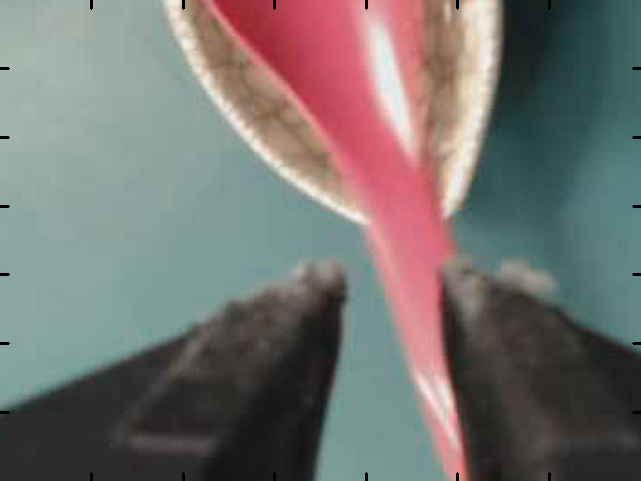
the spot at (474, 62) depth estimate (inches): 8.1
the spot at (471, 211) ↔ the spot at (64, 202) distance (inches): 3.5
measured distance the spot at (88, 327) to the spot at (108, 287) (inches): 0.4
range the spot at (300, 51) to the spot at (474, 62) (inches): 1.3
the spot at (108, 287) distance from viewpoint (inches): 10.2
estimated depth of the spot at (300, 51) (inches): 8.5
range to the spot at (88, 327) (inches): 10.3
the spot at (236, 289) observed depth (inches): 9.8
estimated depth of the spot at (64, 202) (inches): 10.2
